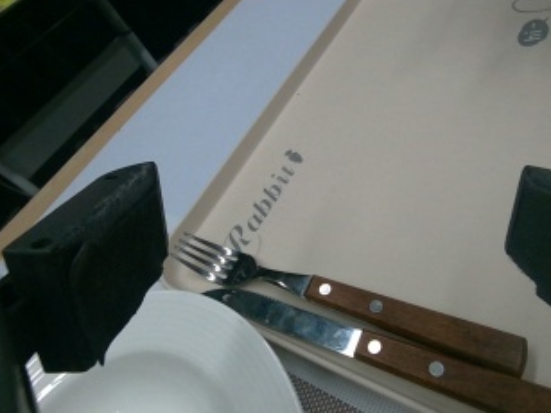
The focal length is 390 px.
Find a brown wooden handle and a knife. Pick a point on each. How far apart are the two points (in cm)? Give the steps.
Brown wooden handle: pixel (487, 345), depth ≈ 15.3 cm
Knife: pixel (483, 388), depth ≈ 14.5 cm
Difference across the image ≈ 1.4 cm
Depth difference = 15.3 - 14.5 = 0.8 cm
Total distance = sqrt(difference across the image^2 + depth difference^2) = sqrt(1.4^2 + 0.8^2) = 1.6 cm
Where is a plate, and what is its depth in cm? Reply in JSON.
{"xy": [191, 361], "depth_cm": 18.5}
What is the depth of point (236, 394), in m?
0.165
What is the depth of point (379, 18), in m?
0.374
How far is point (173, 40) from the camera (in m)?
1.858
